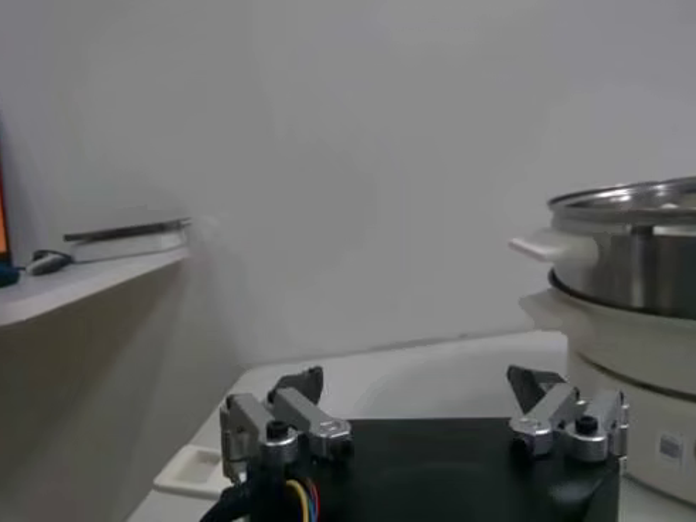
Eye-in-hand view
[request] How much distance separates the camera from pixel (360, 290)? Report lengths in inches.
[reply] Approximately 28.7 inches
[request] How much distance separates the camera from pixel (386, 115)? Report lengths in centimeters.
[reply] Approximately 67.5 centimeters
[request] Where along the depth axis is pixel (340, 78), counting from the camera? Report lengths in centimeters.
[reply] Approximately 67.1 centimeters
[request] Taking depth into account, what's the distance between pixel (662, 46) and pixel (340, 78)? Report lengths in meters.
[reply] Approximately 0.463 meters
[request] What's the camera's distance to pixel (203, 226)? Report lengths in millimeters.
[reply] Approximately 731 millimeters
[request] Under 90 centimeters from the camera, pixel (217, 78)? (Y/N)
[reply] Y
